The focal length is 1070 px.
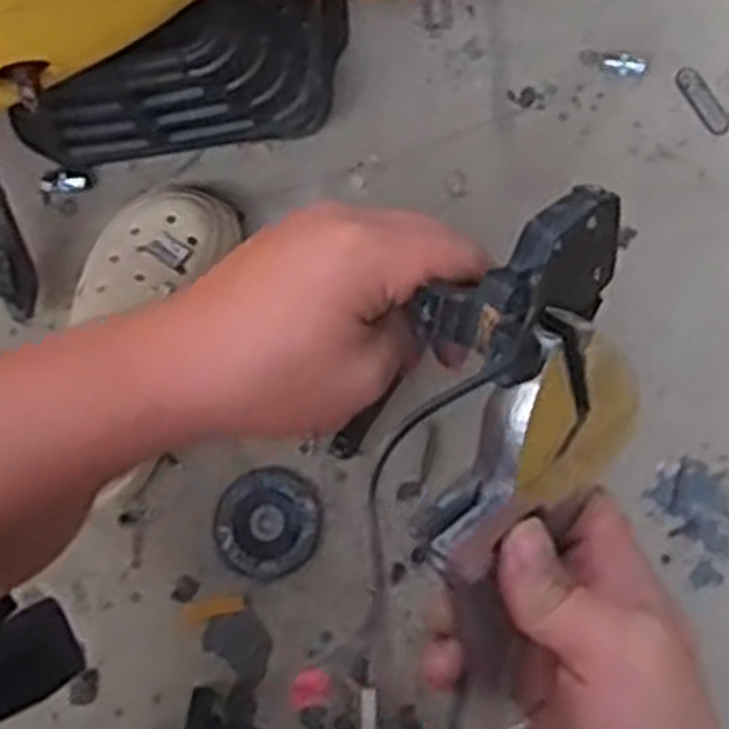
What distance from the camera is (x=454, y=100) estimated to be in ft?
3.163

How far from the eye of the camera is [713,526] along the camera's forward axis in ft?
2.972

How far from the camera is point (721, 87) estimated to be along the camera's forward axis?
3.067ft

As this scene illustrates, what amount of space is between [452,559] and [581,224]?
4.79 inches

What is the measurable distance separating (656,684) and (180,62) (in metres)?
0.597

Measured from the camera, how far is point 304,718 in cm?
91.8

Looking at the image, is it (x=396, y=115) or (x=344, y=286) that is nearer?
(x=344, y=286)

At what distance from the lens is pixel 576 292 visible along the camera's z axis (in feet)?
1.231

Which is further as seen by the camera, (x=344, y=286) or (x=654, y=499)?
(x=654, y=499)

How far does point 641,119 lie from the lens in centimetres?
94.3

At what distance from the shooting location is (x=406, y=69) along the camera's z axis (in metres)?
0.965

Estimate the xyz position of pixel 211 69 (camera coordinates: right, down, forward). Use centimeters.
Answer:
(-11.8, -22.8, 81.3)

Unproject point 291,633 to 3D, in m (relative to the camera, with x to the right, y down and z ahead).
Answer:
(-0.057, 0.216, 0.926)

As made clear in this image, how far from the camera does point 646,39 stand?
94.5cm

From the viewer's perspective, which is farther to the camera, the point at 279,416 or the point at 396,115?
the point at 396,115

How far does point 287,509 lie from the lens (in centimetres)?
93.1

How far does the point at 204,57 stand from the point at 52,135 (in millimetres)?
170

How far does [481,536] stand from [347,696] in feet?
1.908

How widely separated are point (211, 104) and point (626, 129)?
14.74 inches

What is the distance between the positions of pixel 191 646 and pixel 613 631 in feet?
2.036

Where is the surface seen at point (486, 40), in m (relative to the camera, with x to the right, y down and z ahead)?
(0.113, -0.302, 0.962)
